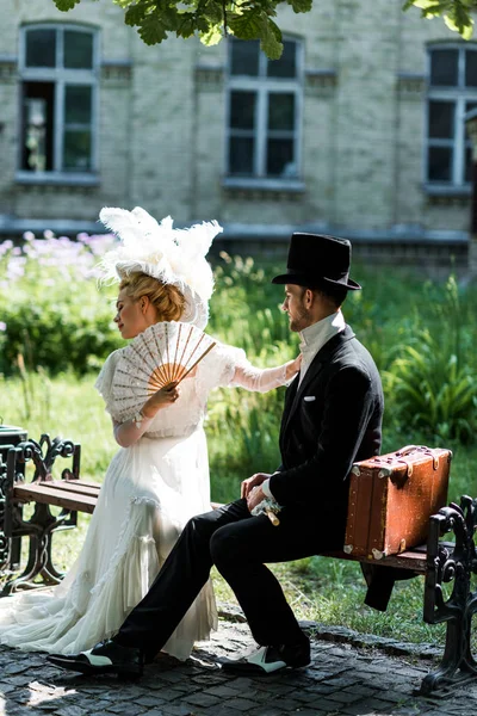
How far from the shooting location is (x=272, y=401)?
8781 millimetres

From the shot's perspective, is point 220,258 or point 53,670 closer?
point 53,670

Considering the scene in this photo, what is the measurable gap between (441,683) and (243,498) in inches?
39.2

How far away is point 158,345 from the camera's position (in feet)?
15.1

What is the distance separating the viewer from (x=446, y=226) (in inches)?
779

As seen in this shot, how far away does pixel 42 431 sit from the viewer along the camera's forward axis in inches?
355

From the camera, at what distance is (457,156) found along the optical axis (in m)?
20.0

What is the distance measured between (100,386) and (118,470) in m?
0.35

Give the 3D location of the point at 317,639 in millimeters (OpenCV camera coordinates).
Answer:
(334, 1183, 4926)

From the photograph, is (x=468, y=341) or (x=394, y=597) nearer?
(x=394, y=597)

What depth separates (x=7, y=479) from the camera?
5562 millimetres

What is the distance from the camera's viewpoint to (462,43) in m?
19.6

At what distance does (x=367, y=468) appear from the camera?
13.5 feet

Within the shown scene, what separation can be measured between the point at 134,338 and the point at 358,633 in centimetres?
157

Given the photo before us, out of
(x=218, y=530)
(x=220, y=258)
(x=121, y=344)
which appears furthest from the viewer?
(x=220, y=258)

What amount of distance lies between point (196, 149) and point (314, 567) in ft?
44.8

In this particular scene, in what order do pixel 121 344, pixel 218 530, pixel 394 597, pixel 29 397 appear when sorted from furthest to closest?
pixel 121 344, pixel 29 397, pixel 394 597, pixel 218 530

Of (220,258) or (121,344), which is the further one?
(220,258)

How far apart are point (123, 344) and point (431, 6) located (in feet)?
24.7

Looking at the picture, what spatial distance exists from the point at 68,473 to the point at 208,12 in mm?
2394

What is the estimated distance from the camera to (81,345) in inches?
479

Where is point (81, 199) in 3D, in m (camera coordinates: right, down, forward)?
(-2.53, -2.55, 18.91)

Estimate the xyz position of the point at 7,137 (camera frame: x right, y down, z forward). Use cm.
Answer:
(-370, -353, 1877)
